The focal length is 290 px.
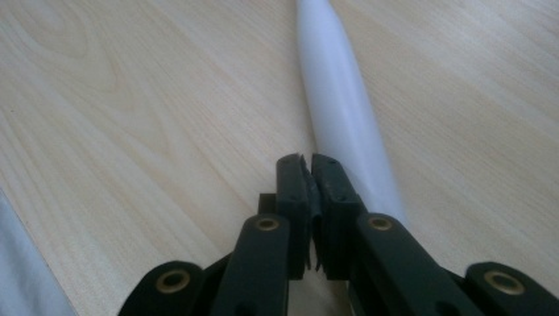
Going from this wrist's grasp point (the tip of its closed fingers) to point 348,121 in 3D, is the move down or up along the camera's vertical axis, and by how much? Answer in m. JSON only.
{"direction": "up", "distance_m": 0.021}

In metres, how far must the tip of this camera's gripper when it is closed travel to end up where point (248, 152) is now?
0.030

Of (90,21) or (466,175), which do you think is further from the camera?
(90,21)

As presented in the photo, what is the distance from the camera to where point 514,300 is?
49 mm

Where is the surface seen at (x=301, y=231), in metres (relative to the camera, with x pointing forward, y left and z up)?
(0.073, -0.006, -0.019)

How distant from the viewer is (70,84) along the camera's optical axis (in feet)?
0.468

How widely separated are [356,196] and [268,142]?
0.063 metres

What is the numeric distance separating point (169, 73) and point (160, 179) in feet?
0.187

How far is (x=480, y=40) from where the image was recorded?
0.156 m

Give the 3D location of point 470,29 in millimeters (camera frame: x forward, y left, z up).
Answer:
(159, -107, 72)

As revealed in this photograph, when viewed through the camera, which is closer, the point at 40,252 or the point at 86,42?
the point at 40,252

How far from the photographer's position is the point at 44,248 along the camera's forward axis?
11.3cm

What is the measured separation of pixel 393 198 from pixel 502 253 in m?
0.061

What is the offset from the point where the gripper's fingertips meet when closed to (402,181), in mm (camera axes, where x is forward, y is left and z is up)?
(12, -45, -4)

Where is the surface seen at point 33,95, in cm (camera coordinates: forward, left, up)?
(14.0, 12.1, 3.1)

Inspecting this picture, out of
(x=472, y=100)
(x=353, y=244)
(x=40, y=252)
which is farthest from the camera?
(x=472, y=100)

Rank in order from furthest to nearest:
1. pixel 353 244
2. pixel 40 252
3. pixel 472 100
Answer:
pixel 472 100, pixel 40 252, pixel 353 244

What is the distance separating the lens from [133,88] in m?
0.142

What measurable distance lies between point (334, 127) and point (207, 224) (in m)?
0.065

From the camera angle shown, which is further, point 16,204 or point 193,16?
point 193,16

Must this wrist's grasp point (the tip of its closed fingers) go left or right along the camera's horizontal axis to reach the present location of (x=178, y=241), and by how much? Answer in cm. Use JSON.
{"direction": "left", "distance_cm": 4.9}

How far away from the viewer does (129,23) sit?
0.158 meters

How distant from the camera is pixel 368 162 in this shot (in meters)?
0.095

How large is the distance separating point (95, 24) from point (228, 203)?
12.9 centimetres

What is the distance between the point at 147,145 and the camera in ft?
0.428

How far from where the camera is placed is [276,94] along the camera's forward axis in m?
0.141

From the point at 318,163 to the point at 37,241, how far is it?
0.116 metres
